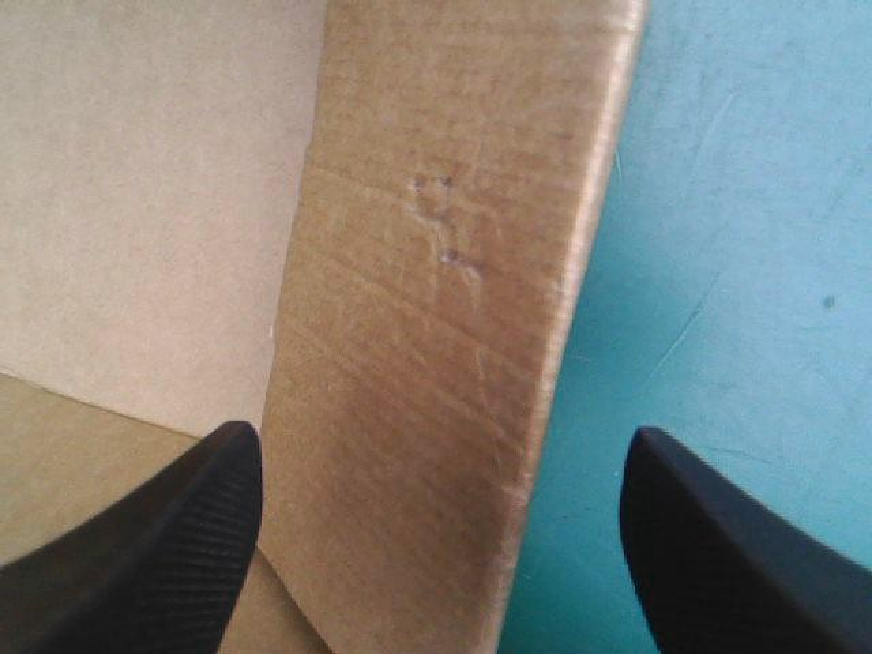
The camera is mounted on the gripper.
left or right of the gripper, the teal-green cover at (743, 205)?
right
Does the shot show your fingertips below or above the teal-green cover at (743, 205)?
below
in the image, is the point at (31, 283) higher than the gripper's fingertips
yes
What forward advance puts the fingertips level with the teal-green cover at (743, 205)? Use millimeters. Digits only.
101
